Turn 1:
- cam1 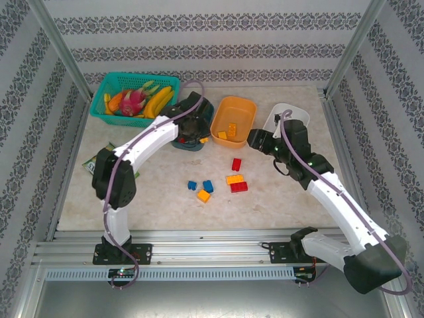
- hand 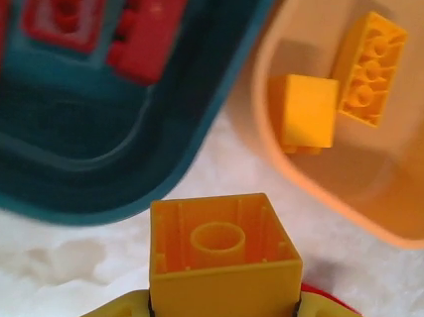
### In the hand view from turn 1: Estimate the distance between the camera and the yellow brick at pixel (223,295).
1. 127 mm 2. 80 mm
2. 80 mm

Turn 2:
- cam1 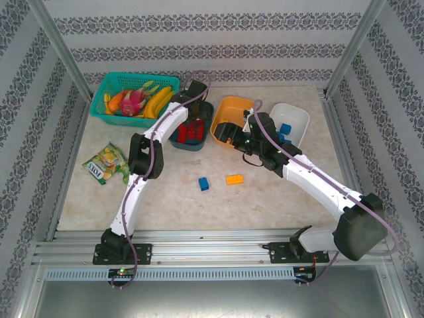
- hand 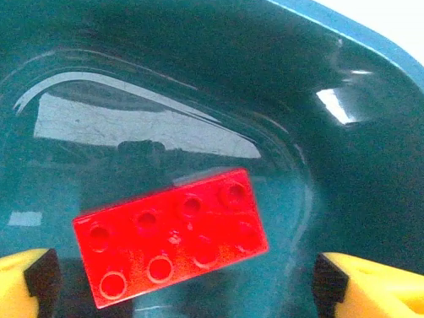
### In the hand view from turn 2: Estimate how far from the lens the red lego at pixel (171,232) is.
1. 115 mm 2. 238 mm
1. 115 mm

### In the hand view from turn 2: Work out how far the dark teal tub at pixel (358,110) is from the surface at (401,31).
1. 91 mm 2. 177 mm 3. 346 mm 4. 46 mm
1. 91 mm

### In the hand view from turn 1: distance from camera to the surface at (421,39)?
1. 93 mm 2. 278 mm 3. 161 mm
2. 278 mm

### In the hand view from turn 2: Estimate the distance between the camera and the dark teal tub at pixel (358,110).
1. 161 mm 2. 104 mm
2. 104 mm

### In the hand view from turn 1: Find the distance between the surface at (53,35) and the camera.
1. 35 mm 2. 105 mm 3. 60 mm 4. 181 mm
4. 181 mm

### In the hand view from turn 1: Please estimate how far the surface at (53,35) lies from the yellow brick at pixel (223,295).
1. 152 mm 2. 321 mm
1. 152 mm

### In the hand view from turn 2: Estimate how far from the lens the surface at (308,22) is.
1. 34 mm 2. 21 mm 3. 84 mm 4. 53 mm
3. 84 mm

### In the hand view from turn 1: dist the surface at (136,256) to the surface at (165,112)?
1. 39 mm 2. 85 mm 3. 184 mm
2. 85 mm

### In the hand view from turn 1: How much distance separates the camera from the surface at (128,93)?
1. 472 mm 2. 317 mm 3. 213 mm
3. 213 mm

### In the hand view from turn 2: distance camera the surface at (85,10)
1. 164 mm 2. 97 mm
2. 97 mm

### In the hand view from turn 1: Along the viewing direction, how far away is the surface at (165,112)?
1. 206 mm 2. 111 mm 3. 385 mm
1. 206 mm

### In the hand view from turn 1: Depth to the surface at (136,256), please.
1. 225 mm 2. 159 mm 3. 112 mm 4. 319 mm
1. 225 mm

